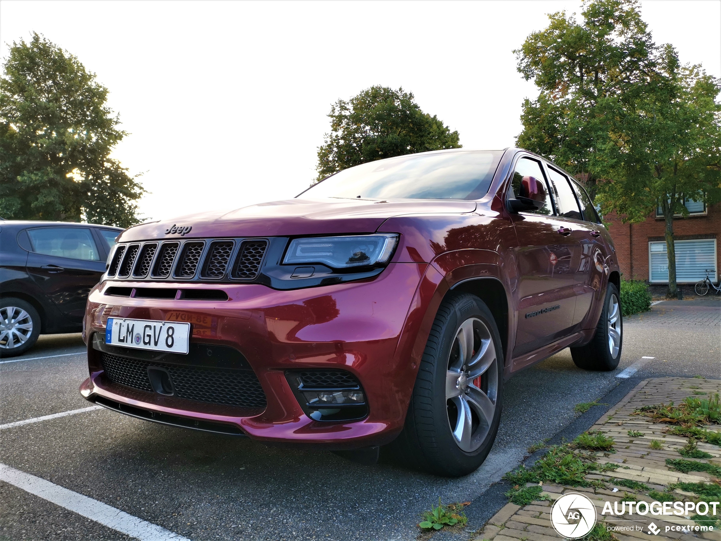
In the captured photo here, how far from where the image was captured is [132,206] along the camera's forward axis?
29656mm

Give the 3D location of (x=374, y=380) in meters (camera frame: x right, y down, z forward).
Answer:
(0.05, 0.42, 2.10)

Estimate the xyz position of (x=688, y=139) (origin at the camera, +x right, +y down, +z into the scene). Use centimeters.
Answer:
(1068, -425, 1789)

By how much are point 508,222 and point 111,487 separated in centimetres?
240

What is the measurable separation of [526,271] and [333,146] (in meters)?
32.6

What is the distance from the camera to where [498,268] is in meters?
2.85

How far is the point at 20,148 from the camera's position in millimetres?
27234

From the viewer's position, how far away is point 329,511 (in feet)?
7.23

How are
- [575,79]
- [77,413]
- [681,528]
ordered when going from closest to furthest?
[681,528] → [77,413] → [575,79]

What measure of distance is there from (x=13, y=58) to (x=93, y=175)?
278 inches

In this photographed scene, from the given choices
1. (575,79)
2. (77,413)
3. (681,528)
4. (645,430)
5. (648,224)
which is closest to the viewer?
(681,528)

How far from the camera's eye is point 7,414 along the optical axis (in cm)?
369

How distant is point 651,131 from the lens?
1747 cm

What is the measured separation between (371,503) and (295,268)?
1027 millimetres

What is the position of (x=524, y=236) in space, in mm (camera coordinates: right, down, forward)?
(966, -200, 3234)

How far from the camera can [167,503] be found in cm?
227

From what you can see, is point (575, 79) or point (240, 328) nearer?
point (240, 328)

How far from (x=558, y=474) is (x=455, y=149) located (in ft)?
6.94

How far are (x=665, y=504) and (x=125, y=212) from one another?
100 feet

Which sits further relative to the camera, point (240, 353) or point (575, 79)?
point (575, 79)

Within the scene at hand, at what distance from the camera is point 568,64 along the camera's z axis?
20219 mm

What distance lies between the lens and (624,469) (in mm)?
2504

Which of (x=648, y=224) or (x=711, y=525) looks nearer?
(x=711, y=525)
